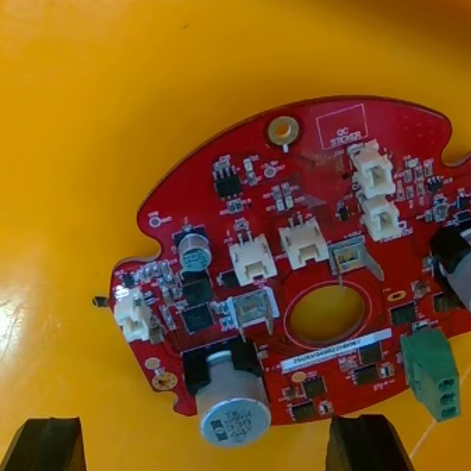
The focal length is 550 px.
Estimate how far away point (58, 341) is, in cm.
13.6
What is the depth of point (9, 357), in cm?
13.7
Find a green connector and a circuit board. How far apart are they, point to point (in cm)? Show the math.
Green connector: pixel (432, 371), depth ≈ 12.6 cm
Circuit board: pixel (243, 231), depth ≈ 11.4 cm
Difference in the image plane ≈ 5.6 cm
Depth difference = 12.6 − 11.4 = 1.2 cm
Total distance = √(difference in the image plane² + depth difference²) = √(5.6² + 1.2²) = 5.7 cm
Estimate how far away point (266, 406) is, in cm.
11.9
